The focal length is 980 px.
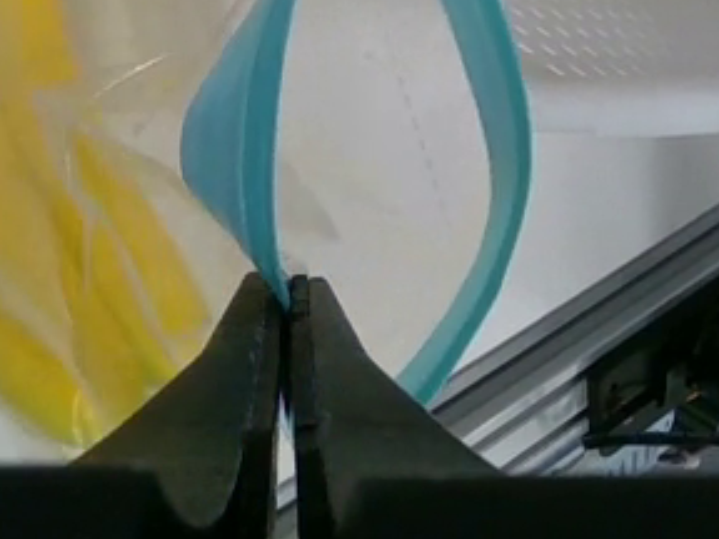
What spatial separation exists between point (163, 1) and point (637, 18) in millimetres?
185

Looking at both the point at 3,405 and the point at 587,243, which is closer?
the point at 3,405

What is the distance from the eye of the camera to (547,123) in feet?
0.959

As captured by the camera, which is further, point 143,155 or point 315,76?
point 315,76

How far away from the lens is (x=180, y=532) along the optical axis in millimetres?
42

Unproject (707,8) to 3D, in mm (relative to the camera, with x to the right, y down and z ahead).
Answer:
(147, -110, 409)

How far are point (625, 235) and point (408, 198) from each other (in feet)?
0.536

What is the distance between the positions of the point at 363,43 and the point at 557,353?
0.234 meters

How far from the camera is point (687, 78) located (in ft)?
1.097

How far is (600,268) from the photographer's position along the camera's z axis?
1.722 ft

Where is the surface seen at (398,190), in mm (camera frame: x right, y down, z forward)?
(16, -34, 411)

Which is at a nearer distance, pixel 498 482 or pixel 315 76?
pixel 498 482

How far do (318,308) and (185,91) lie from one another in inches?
8.24

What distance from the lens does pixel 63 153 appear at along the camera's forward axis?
0.298 meters

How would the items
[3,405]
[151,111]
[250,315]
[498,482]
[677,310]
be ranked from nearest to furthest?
[498,482], [250,315], [151,111], [3,405], [677,310]

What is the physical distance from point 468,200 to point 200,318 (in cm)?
15.1

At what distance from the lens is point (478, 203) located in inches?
17.52

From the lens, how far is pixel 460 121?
41.5 cm

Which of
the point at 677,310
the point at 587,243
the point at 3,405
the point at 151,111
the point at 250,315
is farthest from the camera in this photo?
the point at 677,310

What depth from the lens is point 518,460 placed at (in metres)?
0.550

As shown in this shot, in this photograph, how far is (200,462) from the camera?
3.09 inches

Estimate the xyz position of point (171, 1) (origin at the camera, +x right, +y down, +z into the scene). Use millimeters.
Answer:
(-61, -87, 306)

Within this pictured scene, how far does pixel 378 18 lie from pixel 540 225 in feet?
0.518
